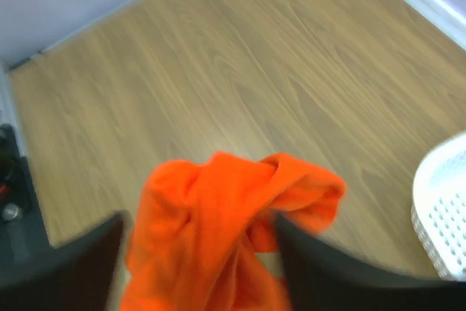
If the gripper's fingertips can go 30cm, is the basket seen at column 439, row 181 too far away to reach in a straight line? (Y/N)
Y.
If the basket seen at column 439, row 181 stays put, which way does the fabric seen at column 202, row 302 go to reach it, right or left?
Right.
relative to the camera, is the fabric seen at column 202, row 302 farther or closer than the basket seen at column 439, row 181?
Closer.
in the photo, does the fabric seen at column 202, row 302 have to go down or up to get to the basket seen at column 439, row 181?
Up.
